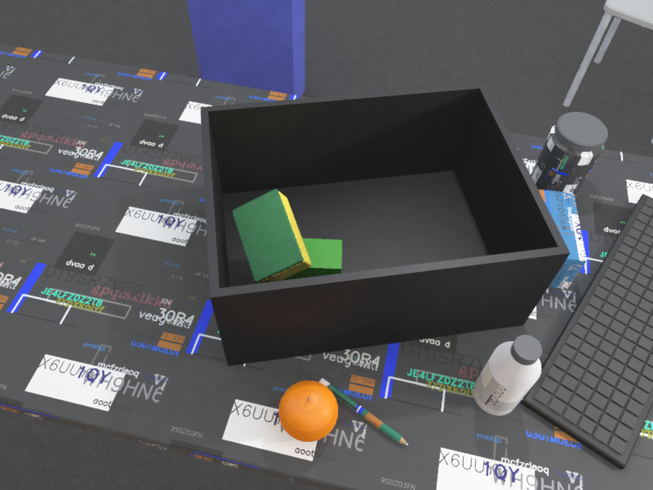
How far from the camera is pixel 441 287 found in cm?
65.3

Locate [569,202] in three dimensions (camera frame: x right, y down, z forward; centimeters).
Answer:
(34.7, -6.1, 81.6)

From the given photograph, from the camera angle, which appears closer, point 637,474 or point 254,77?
point 637,474

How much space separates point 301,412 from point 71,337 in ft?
1.091

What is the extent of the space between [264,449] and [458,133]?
1.751ft

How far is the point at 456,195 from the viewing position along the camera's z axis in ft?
2.979

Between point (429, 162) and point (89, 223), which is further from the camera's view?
point (429, 162)

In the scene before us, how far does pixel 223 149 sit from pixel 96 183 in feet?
0.772

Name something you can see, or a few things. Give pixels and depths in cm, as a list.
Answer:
- sponge [271, 238]: 70.9 cm
- jar [570, 153]: 80.9 cm

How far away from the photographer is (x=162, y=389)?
70.8 cm

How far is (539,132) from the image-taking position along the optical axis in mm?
2341

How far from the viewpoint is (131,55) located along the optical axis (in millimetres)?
2559

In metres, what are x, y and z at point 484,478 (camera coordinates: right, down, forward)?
(0.182, 0.269, 0.656)

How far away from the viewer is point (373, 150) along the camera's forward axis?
2.861 ft

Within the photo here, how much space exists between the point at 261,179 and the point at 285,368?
0.306 meters

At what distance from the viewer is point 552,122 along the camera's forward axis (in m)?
2.378

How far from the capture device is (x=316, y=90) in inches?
96.73

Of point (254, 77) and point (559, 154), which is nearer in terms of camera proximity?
point (559, 154)
